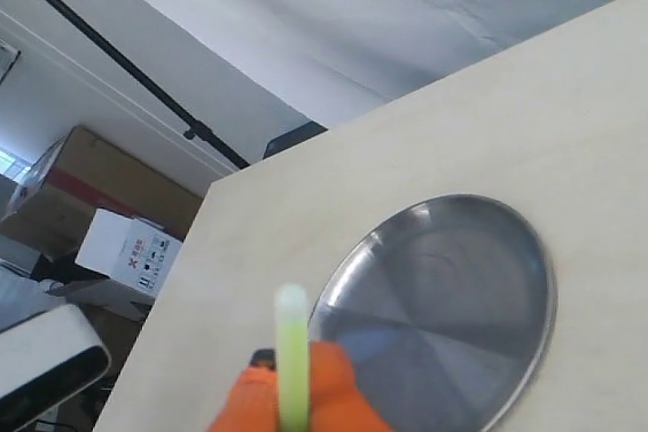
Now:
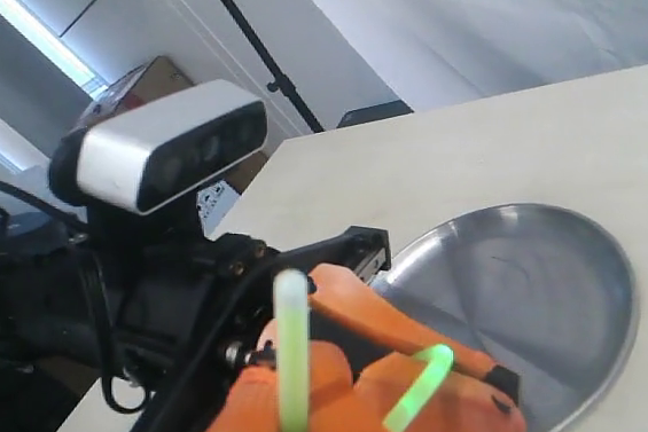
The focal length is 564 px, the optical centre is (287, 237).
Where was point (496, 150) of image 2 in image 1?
[402, 153]
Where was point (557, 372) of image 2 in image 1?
[497, 351]
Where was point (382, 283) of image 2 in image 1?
[325, 307]
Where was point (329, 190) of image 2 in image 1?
[262, 224]
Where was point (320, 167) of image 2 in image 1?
[250, 203]
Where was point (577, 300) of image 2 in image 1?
[499, 278]
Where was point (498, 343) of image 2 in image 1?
[440, 336]
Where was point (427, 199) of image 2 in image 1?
[352, 213]
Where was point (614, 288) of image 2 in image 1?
[528, 259]
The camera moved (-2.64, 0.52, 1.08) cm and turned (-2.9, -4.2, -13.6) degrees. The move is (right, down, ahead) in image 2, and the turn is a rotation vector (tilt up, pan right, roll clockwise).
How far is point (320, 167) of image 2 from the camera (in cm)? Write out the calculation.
In image 1: (250, 203)
Lens distortion: small
With the camera's turn undone = (250, 203) rotated by (2.9, 4.2, 13.6) degrees = (303, 172)
Parallax in x = 303 - 320 = -17 px
Pixels from centre = 303 - 287 = 16 px
Depth = (focal length * move right - pixels from centre * move ahead) / parallax = (564 * (-2.64) - 16 * 1.08) / (-17) = (-1488.96 - 17.28) / (-17) = -1506.24 / (-17) = 88.6 cm
